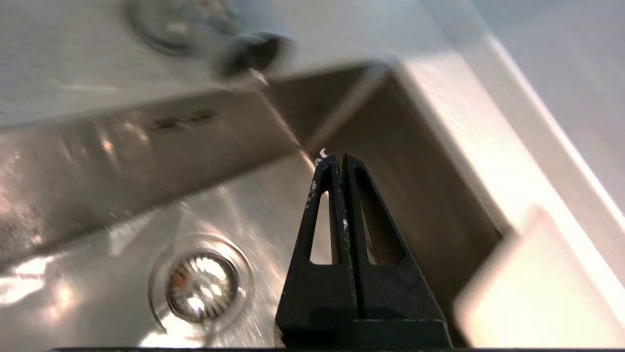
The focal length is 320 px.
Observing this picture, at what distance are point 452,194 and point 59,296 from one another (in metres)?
0.43

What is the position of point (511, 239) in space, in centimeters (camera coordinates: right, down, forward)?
(21.7, 6.5, 34.8)

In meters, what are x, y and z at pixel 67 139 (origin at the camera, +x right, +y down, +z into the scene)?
(-0.156, -0.026, 0.201)

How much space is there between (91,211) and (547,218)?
517mm

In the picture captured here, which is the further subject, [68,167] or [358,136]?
[358,136]

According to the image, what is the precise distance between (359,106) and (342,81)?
0.165 feet

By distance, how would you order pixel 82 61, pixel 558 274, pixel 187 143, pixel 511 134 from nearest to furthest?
pixel 82 61 → pixel 187 143 → pixel 558 274 → pixel 511 134

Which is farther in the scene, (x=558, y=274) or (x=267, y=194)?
(x=267, y=194)

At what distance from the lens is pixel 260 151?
0.43 meters

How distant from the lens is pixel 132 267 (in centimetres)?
35.0

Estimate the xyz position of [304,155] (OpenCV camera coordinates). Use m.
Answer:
(-0.015, -0.040, 0.525)

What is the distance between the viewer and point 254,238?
436mm

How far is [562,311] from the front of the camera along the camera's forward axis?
340mm

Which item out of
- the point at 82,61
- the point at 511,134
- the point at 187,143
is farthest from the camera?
the point at 511,134

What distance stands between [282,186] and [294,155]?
0.195ft

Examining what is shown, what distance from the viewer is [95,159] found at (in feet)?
0.77

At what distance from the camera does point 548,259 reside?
1.210ft

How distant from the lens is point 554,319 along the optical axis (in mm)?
328

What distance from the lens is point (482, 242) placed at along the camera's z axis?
0.38m

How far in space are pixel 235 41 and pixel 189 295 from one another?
279 millimetres

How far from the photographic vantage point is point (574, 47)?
1.278 feet

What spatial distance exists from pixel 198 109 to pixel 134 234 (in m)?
0.19

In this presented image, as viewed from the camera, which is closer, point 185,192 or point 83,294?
point 83,294
